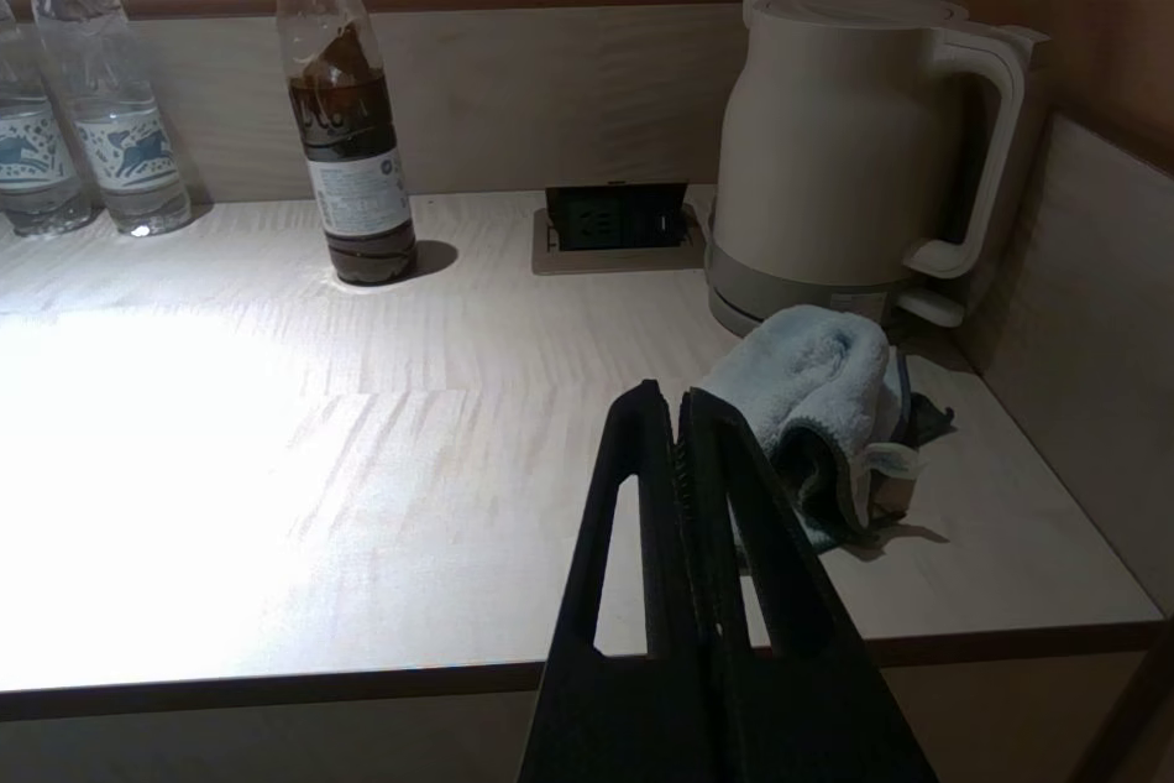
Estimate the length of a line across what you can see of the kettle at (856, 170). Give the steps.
Actual size ~ 16.4 cm
Edge pixels: (720, 144), (997, 197)
Apparent size = sqrt((997 - 720)**2 + (197 - 144)**2) = 282 px
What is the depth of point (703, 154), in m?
0.71
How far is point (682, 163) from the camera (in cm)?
71.5
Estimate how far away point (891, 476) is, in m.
0.37
